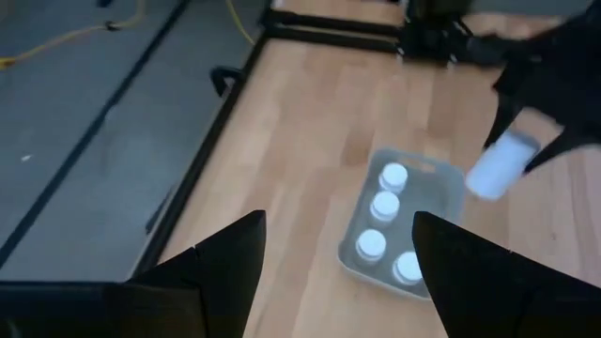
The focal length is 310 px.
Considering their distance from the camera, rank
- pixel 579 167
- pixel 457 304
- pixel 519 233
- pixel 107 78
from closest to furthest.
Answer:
pixel 457 304
pixel 519 233
pixel 579 167
pixel 107 78

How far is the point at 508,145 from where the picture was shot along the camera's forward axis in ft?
1.001

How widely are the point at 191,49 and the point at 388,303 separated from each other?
7.162 ft

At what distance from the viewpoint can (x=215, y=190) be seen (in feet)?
1.813

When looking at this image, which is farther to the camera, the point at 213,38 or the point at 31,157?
the point at 213,38

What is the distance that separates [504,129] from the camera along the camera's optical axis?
0.307 meters

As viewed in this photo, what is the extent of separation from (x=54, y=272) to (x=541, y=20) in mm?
2013

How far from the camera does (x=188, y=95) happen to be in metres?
1.889

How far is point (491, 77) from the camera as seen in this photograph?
63.2 cm

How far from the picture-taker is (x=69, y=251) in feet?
4.719

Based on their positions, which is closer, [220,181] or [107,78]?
[220,181]

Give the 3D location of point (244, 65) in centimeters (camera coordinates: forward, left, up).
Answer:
(68.1, 13.1, 23.9)

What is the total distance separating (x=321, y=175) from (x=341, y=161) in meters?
0.045

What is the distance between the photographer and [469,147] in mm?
554

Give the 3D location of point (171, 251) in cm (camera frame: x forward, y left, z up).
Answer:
(50.2, 21.9, -13.2)

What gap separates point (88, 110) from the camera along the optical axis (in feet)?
6.232

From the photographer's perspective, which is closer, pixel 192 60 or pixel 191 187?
pixel 191 187

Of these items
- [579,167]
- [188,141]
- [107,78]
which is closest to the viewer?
[579,167]

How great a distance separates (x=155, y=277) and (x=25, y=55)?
3089 mm

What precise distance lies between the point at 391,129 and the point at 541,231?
0.293 meters

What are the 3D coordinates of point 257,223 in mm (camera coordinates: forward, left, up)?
(94, 14, -16)

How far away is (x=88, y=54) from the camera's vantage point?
218.0 centimetres

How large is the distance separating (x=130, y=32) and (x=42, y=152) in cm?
110.1
